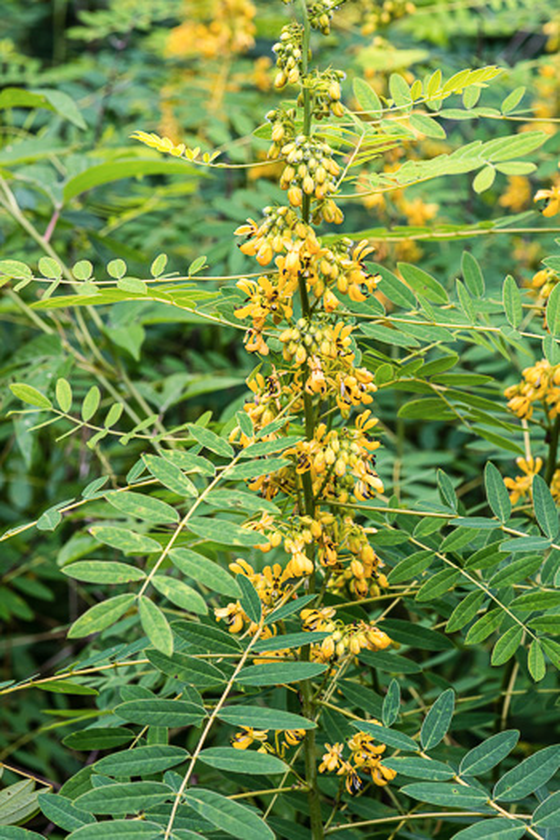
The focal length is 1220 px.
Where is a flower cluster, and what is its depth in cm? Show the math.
Pixel: (357, 762)
Edge pixels: (324, 756), (396, 772)
Span in the image = sqrt((396 - 324)**2 + (772 - 756)**2) = 74 px
Actual span ~ 3.4 cm
Distance from the camera = focal length * actual span / span in the image = 1220 * 3.4 / 74 = 56.1 cm
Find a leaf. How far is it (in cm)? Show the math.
Pixel: (120, 173)
Edge pixels: (64, 186), (191, 167)
Span in the image = sqrt((191 - 64)**2 + (186 - 167)**2) = 128 px
Actual span ~ 8.6 cm
Distance from the camera = focal length * actual span / span in the image = 1220 * 8.6 / 128 = 82.0 cm
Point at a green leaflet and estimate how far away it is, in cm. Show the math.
Pixel: (264, 719)
Edge pixels: (220, 712), (316, 724)
Span in the image = sqrt((316 - 220)**2 + (724 - 712)**2) = 97 px
Actual span ~ 4.0 cm
Distance from the camera = focal length * actual span / span in the image = 1220 * 4.0 / 97 = 50.3 cm
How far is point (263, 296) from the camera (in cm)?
57.4
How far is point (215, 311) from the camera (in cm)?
62.7
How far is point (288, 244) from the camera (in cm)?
55.5
